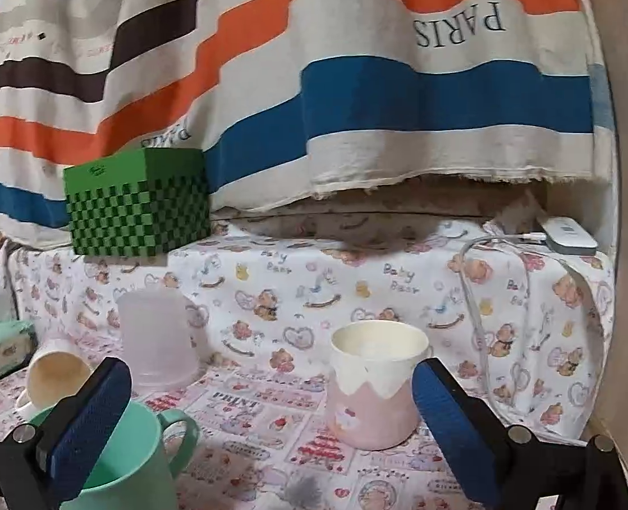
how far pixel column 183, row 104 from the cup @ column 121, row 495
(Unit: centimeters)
49.8 cm
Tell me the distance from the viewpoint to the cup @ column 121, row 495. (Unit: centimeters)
11.3 cm
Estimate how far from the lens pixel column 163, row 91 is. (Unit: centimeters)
44.8 cm
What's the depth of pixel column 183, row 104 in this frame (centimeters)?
45.9 cm
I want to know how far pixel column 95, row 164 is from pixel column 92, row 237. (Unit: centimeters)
10.3 cm
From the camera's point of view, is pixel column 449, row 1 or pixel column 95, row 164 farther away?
pixel column 95, row 164
